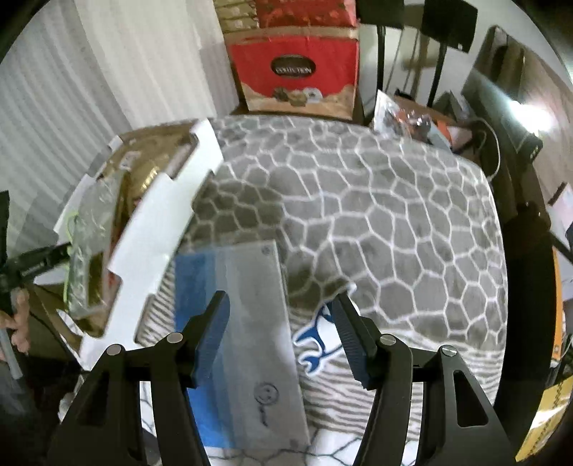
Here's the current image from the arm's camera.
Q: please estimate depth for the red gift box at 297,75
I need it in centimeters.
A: 44.6
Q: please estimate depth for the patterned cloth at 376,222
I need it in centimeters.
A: 18.3
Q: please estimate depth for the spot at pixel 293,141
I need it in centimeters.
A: 24.1
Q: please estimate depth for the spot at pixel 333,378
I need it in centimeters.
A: 12.9
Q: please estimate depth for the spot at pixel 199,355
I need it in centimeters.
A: 6.8
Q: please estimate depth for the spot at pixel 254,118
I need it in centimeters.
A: 27.3
